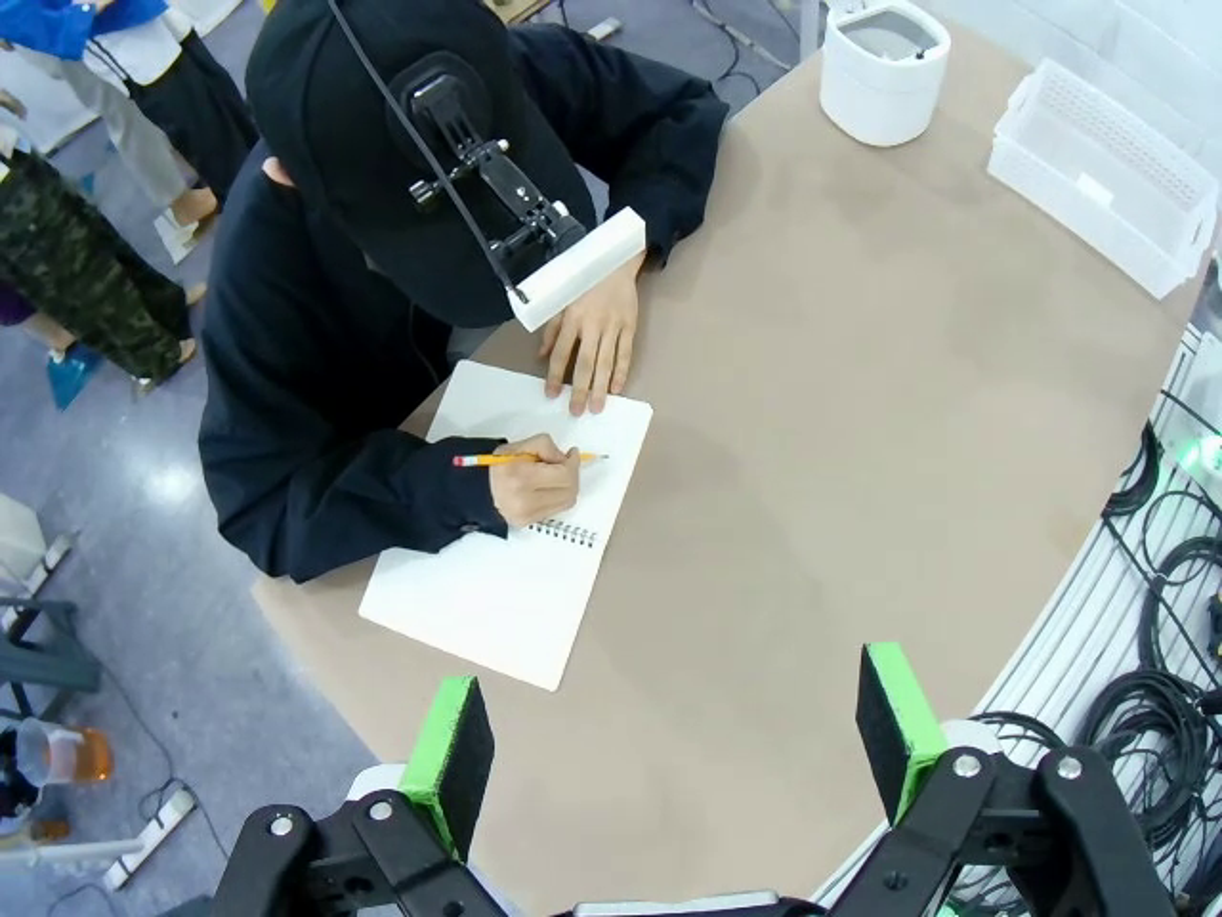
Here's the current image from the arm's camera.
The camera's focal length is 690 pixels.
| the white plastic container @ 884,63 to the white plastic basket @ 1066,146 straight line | 32.7 cm |
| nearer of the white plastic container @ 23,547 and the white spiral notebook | The white spiral notebook |
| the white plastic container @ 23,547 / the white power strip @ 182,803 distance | 98.1 cm |
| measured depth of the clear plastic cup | 124.1 cm |
